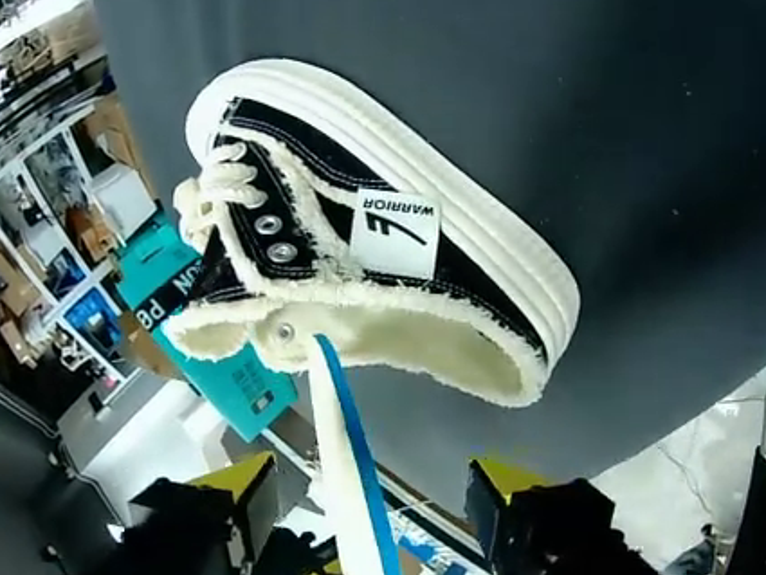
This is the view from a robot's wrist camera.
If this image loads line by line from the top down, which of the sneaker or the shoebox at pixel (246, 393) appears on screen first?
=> The sneaker
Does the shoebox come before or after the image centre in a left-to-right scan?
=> Before
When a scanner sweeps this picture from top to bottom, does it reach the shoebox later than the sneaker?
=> Yes
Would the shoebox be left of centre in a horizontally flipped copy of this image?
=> No
